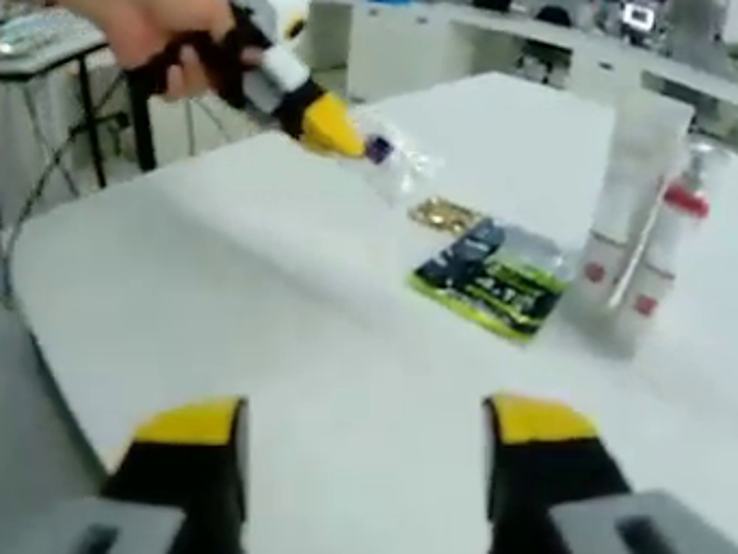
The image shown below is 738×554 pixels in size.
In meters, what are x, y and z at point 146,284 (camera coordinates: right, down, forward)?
(-0.183, 0.012, 0.344)

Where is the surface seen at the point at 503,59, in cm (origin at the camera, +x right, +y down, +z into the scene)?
(105.6, -165.6, 311.2)

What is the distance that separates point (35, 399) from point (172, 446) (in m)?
0.248

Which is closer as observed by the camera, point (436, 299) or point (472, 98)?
point (436, 299)

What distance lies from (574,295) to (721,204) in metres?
0.441

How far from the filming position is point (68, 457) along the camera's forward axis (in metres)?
0.214

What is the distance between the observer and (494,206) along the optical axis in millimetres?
486

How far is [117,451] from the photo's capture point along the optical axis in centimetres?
22.4

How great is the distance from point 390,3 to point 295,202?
2924 millimetres

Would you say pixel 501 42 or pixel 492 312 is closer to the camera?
pixel 492 312

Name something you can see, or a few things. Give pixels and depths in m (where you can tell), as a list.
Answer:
- clear sachet (390, 152)
- white tube (626, 200): 0.278 m
- red-collared bottle (667, 239): 0.259 m
- gold sachet (440, 213): 0.468 m

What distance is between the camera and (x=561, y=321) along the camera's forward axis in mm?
340

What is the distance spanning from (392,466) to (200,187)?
0.377 m

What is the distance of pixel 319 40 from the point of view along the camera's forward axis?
11.587 feet

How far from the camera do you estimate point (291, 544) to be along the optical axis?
199mm

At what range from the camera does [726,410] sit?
0.844ft

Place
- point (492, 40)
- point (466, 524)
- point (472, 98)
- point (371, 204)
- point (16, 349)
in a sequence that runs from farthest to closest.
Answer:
point (492, 40)
point (472, 98)
point (371, 204)
point (16, 349)
point (466, 524)

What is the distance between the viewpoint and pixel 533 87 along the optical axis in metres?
0.992
